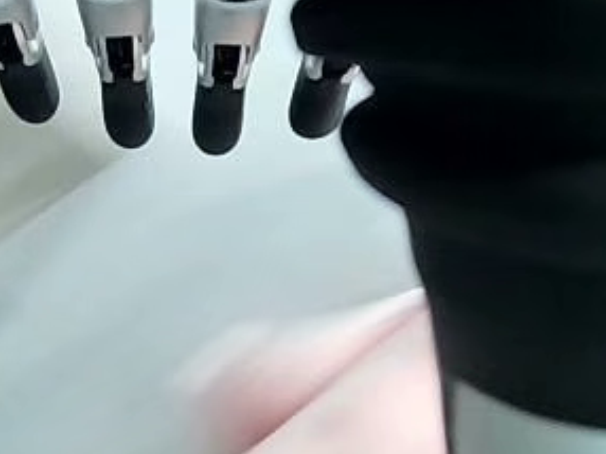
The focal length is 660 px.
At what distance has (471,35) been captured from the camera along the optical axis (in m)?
0.058

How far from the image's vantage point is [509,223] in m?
0.065

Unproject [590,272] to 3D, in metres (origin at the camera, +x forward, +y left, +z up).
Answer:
(0.066, -0.026, -0.004)

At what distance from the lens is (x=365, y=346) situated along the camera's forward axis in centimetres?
31.1

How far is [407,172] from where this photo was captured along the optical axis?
0.069 metres

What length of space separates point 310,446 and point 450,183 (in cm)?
26.1

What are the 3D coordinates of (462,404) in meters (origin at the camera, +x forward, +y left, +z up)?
(0.088, -0.020, -0.022)

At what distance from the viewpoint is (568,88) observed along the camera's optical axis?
5.7cm

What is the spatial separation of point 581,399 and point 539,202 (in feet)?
0.083

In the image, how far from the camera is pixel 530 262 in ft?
0.221

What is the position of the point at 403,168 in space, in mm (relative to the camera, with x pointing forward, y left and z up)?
(69, -10, 6)

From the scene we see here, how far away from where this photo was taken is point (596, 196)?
0.203ft

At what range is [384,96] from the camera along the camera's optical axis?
0.225 ft

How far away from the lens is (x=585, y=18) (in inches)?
2.14

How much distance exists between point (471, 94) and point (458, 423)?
0.160ft

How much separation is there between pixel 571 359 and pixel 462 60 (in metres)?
0.033
